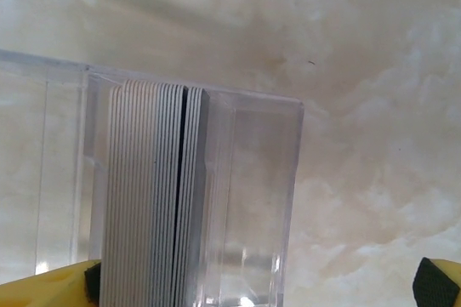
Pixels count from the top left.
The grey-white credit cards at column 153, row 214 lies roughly 3.5 cm from the fingertips.
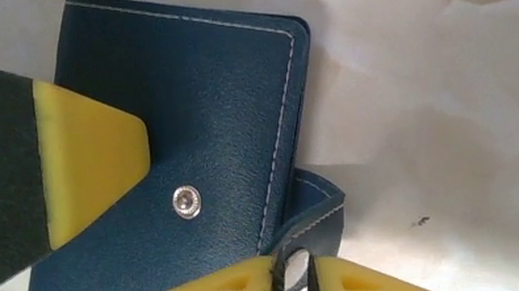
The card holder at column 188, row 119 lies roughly 6.1 cm from the fingertips.
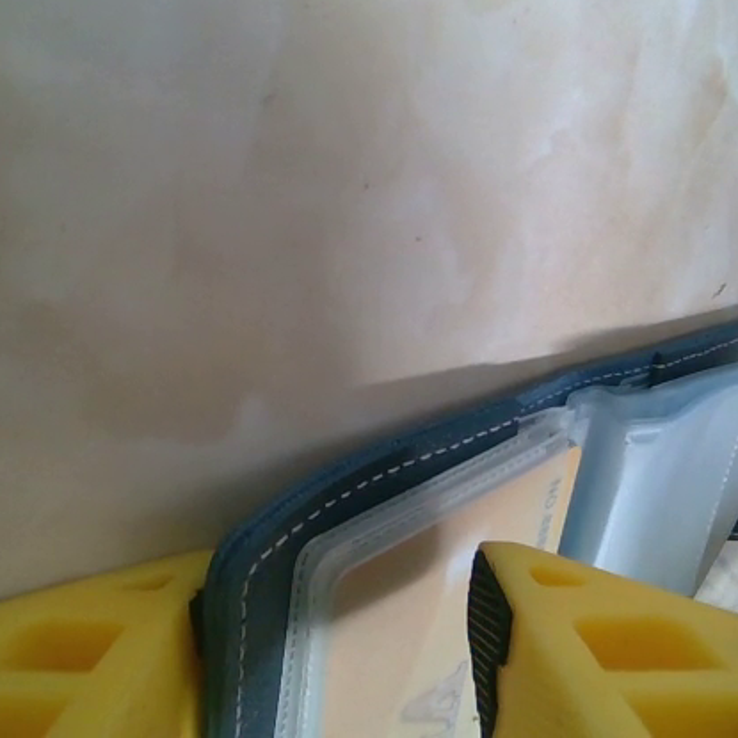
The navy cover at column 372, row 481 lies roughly 1.4 cm from the fingertips.
